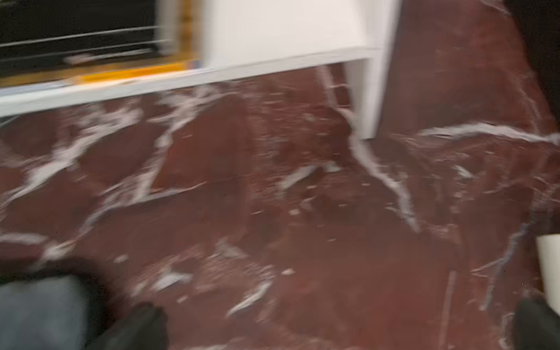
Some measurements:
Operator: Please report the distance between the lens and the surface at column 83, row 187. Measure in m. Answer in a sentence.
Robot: Judging by eye, the surface at column 83, row 187 is 0.332 metres from the camera.
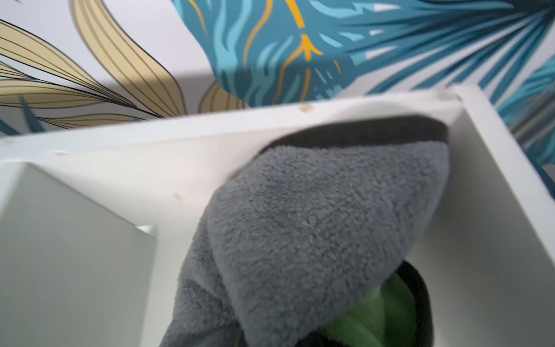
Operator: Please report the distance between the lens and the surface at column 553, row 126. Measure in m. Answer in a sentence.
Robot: Judging by eye, the surface at column 553, row 126 is 0.405 metres from the camera.
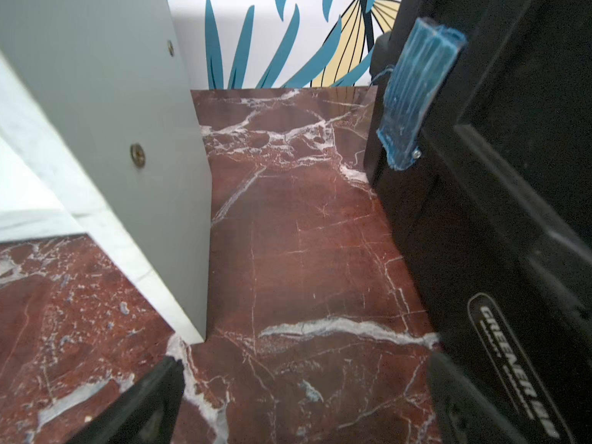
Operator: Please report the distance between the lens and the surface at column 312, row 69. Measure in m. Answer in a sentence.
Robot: Judging by eye, the surface at column 312, row 69 is 0.400 metres from the camera.
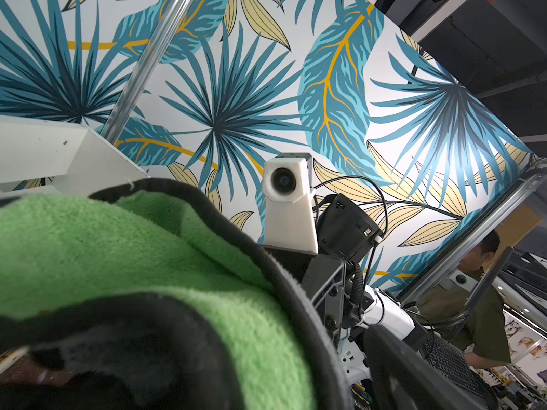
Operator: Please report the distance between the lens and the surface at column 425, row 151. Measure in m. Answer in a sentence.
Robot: Judging by eye, the surface at column 425, row 151 is 0.679 metres from the camera.
